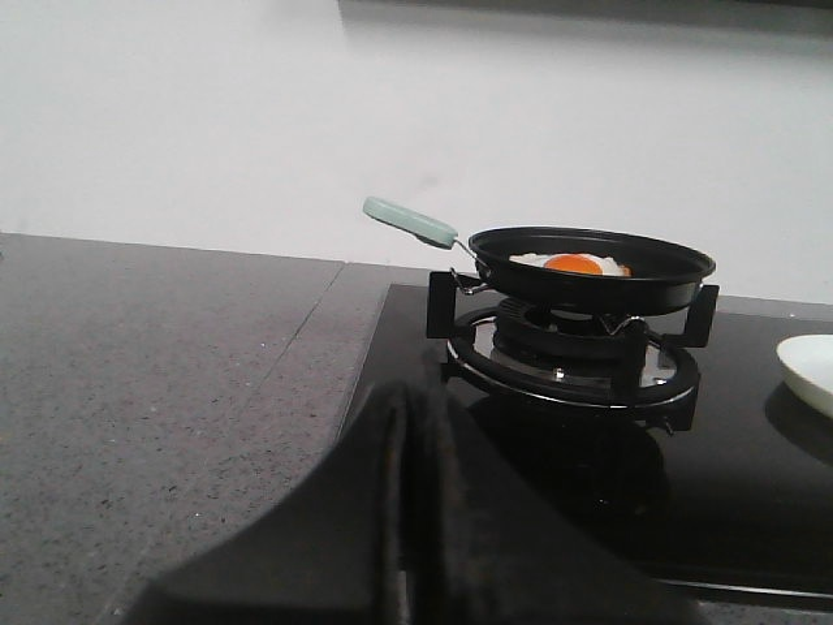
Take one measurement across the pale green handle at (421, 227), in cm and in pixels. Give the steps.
Actual size ≈ 6.5 cm
Edges: (363, 204), (456, 241)
Size in the image = sqrt((456 - 363)^2 + (241 - 204)^2) = 100 px
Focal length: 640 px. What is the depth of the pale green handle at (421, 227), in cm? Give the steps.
Distance = focal length * actual size / size in the image = 640 * 6.5 / 100 = 41.6 cm
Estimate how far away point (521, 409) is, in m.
0.388
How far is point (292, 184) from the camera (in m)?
0.727
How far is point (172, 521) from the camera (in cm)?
27.0
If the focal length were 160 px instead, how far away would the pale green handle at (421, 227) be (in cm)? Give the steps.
Distance = focal length * actual size / size in the image = 160 * 6.5 / 100 = 10.4 cm
